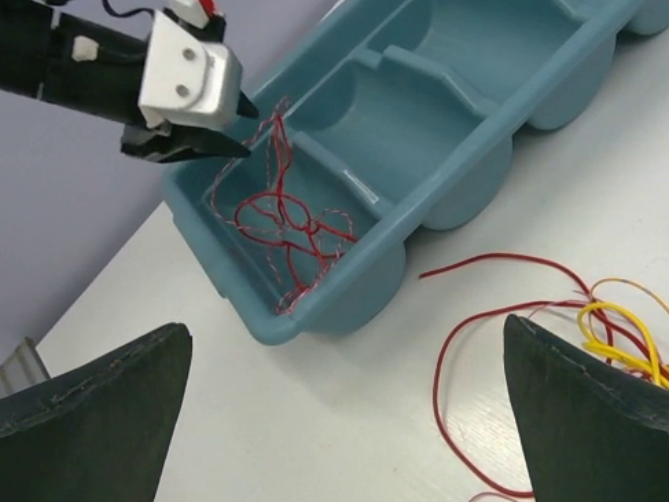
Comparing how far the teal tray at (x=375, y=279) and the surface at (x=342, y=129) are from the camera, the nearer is the teal tray at (x=375, y=279).
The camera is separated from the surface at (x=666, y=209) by 372 millimeters.
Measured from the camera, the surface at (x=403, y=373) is 409 millimeters away.
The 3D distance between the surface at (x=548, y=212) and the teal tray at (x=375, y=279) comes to 149 millimeters.
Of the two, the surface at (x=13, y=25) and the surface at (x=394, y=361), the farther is the surface at (x=394, y=361).
